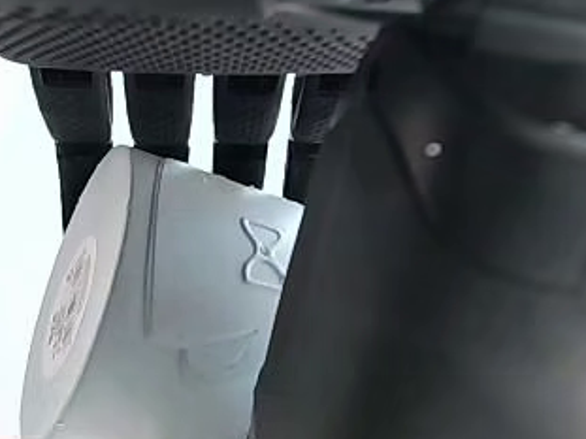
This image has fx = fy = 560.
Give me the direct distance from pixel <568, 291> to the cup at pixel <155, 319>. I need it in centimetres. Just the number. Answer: 6.6
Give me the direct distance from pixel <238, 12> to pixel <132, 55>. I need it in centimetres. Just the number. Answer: 3.5
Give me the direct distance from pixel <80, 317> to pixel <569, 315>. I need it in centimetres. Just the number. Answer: 8.1
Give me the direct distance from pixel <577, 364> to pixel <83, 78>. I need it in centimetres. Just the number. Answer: 10.4
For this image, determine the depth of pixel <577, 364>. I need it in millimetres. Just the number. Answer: 55
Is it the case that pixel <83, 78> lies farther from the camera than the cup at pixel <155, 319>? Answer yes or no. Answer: Yes.
